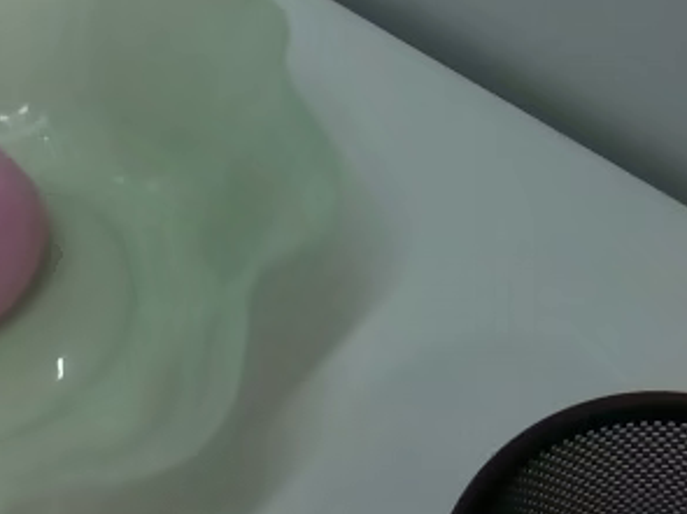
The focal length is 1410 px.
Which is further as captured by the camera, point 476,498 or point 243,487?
point 243,487

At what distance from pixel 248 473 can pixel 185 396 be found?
0.027 meters

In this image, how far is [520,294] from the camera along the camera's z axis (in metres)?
0.398

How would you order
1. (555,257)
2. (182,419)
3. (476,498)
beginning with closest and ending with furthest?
(476,498) < (182,419) < (555,257)

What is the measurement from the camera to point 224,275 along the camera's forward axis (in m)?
0.388

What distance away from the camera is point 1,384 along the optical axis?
398 mm

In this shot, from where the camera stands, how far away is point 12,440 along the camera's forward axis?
0.389 metres

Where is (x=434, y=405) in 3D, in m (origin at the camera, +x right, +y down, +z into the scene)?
(0.024, 0.040, 0.380)

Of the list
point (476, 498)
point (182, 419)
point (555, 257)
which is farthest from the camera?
point (555, 257)

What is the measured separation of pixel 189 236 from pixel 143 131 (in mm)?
38

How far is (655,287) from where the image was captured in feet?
1.293

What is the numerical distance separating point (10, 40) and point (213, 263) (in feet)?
0.331

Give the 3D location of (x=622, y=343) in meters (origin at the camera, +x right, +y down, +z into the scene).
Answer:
(0.077, 0.024, 0.385)

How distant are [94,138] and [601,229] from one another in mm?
157

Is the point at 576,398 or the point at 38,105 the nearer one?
the point at 576,398

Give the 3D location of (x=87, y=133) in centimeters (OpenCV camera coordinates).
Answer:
(-7.9, -3.8, 44.0)

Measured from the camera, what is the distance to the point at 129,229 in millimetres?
423

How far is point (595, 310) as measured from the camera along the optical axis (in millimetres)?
392

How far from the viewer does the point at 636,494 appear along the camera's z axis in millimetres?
278

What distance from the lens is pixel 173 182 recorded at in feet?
1.390

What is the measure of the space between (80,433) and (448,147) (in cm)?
13.8

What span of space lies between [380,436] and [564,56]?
0.429ft

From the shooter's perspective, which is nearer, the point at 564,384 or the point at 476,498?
the point at 476,498
